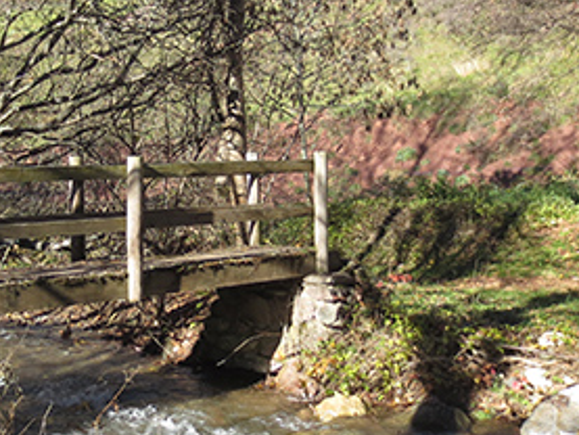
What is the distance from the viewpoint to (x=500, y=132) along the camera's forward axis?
17.8 m

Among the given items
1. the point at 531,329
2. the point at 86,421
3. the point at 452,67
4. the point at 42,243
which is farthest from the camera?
the point at 452,67

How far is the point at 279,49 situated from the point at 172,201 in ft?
8.52

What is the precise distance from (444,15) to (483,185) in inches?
332

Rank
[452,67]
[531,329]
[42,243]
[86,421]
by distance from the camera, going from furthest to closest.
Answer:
[452,67] → [42,243] → [531,329] → [86,421]

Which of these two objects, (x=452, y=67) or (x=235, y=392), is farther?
(x=452, y=67)

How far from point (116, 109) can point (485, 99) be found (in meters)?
11.8

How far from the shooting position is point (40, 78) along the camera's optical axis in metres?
8.34

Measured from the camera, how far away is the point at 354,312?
893cm

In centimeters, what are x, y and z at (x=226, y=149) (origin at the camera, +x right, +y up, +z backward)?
(-78, 84, -1028)

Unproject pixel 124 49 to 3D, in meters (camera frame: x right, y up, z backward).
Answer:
(-1.80, 1.83, -8.84)

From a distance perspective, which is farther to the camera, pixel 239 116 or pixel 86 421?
pixel 239 116

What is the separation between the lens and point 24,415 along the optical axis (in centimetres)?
780

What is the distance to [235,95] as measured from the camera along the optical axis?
10.2m

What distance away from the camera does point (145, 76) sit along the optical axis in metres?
9.34

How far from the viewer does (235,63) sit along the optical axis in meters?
9.91

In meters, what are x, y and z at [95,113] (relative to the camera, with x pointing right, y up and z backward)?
(-2.18, 1.16, -9.10)

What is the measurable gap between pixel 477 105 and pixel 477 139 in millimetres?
1354

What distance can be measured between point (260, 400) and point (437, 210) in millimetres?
5887

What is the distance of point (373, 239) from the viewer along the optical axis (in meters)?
13.3

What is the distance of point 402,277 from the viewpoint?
12.2m

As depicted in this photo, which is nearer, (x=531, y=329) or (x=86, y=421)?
(x=86, y=421)

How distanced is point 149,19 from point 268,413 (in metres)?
4.32
